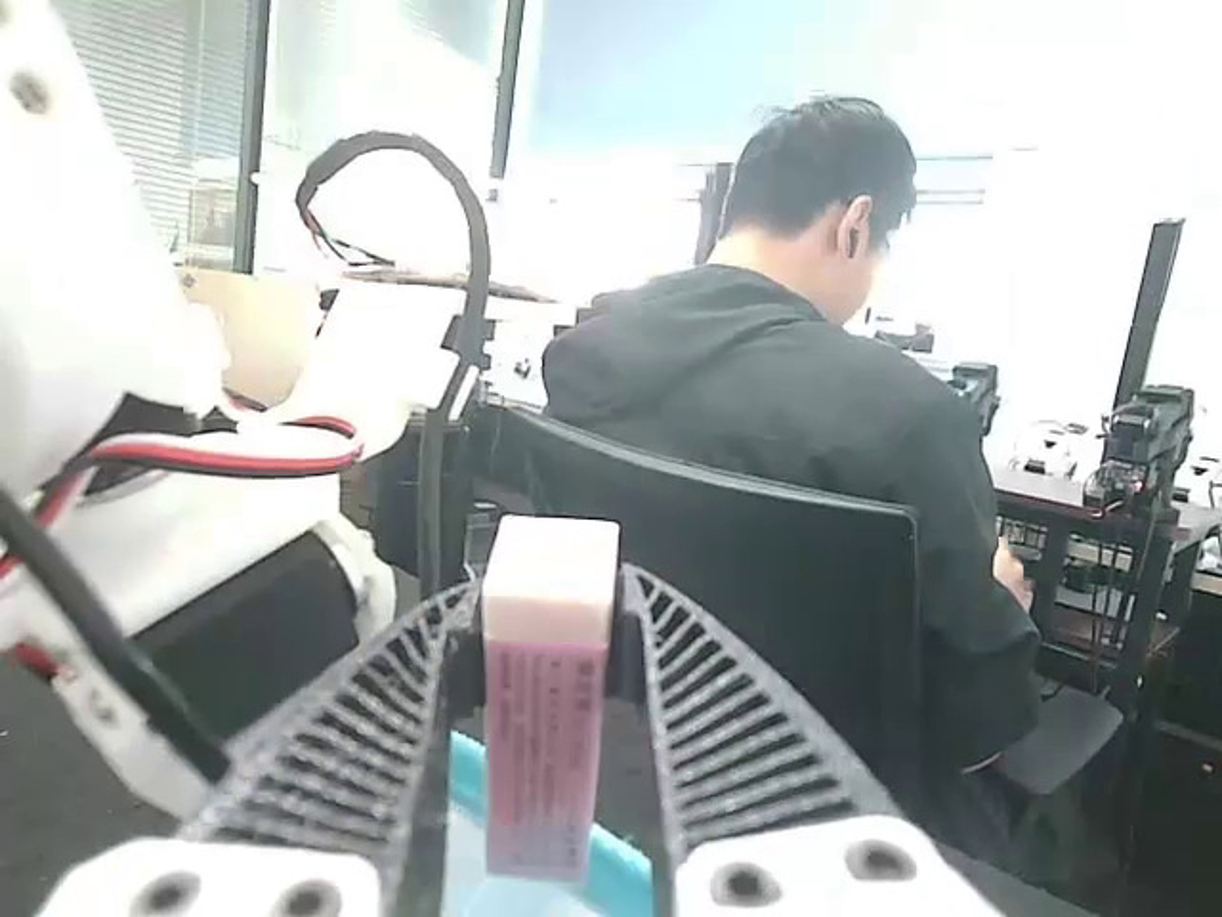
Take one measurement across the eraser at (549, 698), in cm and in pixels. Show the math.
Real size ≈ 1.7 cm
Endpoints: (485, 692), (603, 703)
Size in the image = sqrt((603 - 485)^2 + (703 - 692)^2) = 119 px
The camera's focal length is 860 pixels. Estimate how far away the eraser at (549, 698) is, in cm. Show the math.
Distance from the camera = focal length * real size / size in the image = 860 * 1.7 / 119 = 12.3 cm
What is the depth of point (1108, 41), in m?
2.124
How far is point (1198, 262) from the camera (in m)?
1.971
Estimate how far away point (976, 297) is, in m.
2.322
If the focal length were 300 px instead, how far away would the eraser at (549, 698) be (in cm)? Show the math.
Distance from the camera = focal length * real size / size in the image = 300 * 1.7 / 119 = 4.3 cm
